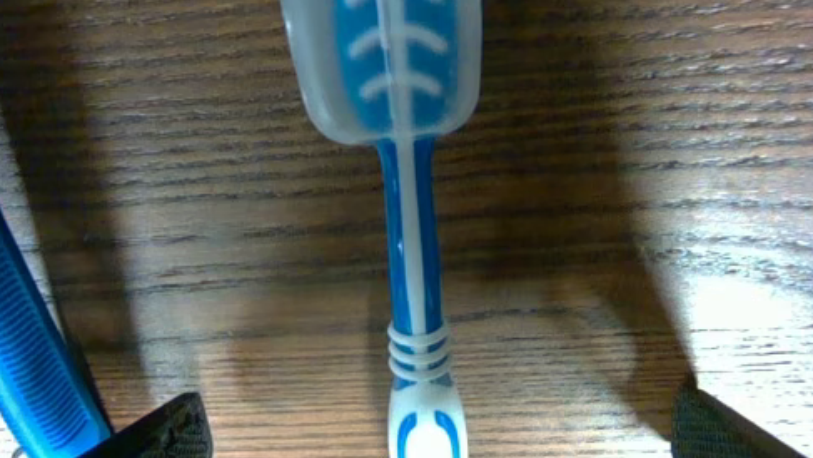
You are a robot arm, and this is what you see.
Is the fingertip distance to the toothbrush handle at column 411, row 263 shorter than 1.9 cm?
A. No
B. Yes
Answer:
A
